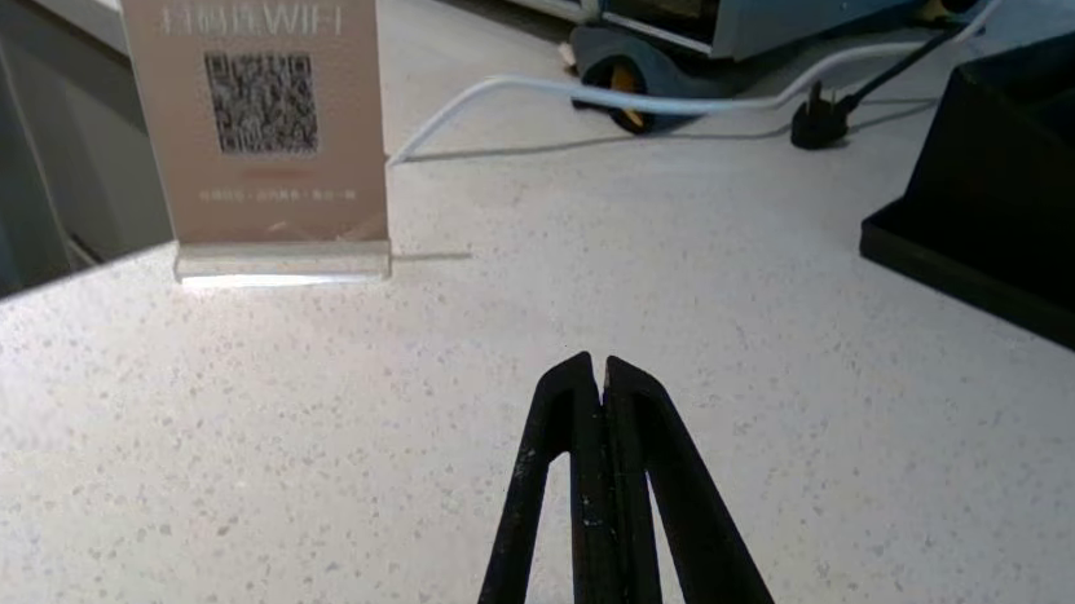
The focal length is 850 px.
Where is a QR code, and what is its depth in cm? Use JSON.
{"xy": [258, 80], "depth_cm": 35.5}
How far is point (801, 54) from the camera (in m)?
0.649
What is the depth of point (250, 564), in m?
0.277
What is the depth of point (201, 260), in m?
0.397
